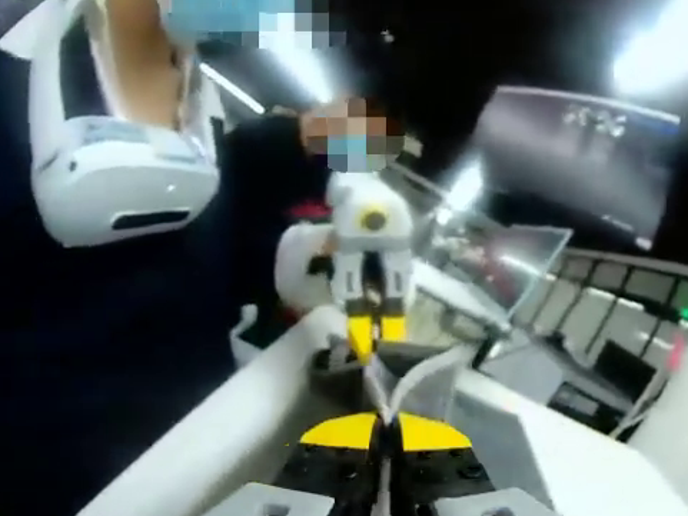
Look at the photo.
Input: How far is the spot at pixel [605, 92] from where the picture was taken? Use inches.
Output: I'd estimate 56in.
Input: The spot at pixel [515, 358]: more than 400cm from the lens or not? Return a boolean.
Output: False
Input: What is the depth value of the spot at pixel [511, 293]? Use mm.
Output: Approximately 561mm.
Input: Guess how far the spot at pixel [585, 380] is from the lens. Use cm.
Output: I'd estimate 155cm.
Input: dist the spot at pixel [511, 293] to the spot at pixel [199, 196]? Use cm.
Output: Somewhere around 59cm.
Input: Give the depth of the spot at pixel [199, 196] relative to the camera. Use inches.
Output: Roughly 8in from the viewpoint.
